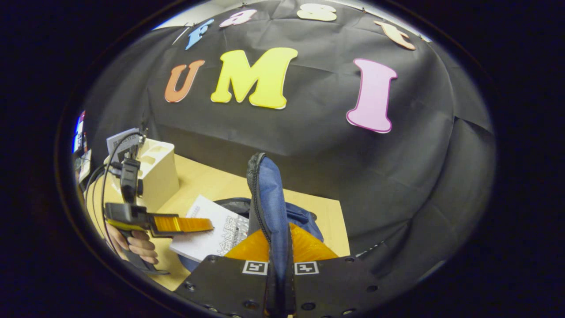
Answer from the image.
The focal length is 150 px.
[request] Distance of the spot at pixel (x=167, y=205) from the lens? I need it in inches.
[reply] About 15 inches.
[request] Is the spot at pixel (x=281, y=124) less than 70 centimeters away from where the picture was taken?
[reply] Yes
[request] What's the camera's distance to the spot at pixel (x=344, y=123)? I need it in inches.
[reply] Estimated at 16 inches.
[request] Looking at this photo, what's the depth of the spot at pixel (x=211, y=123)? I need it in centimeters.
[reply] Estimated at 56 centimeters.
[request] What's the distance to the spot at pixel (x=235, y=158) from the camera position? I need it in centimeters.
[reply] Roughly 60 centimeters from the viewpoint.
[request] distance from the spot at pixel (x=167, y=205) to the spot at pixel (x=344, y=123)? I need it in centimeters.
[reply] Roughly 67 centimeters in a straight line.
